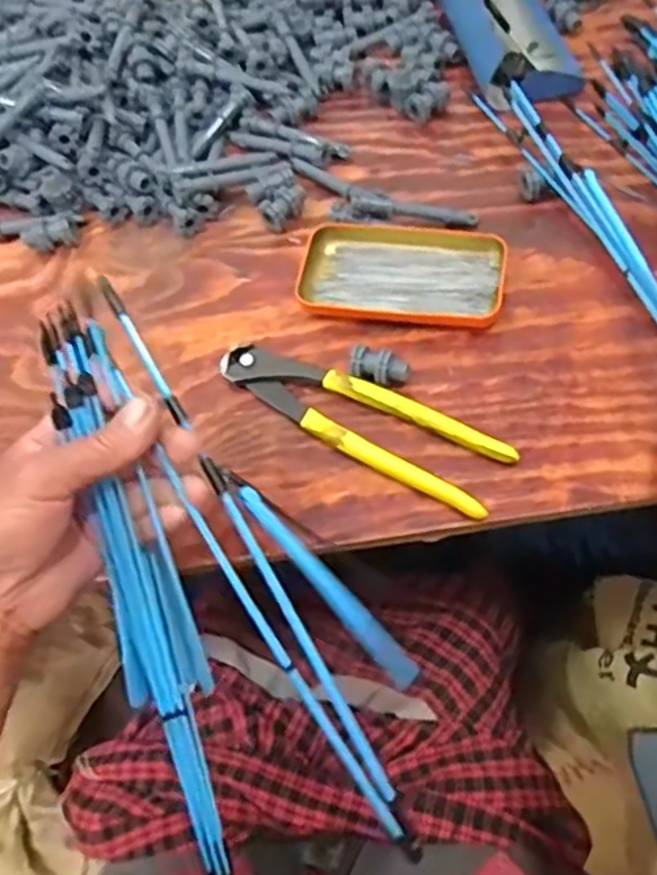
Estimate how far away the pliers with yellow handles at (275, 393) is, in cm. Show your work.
Opposite edges: (220, 374), (486, 507)
Real size ≈ 19.2 cm
Apparent size = √((486 − 220)² + (507 − 374)²) = 297 px
Focal length ≈ 730 px
Distance = focal length × real size / apparent size = 730 × 19.2 / 297 = 47.2 cm
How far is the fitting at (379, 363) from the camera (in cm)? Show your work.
Opposite edges: (350, 355), (410, 374)
Real size ≈ 4.2 cm
Apparent size = √((410 − 350)² + (374 − 355)²) = 63 px
Distance = focal length × real size / apparent size = 730 × 4.2 / 63 = 48.7 cm
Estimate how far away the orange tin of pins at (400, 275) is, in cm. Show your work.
Opposite edges: (299, 268), (504, 283)
Real size ≈ 14.8 cm
Apparent size = √((504 − 299)² + (283 − 268)²) = 206 px
Distance = focal length × real size / apparent size = 730 × 14.8 / 206 = 52.4 cm
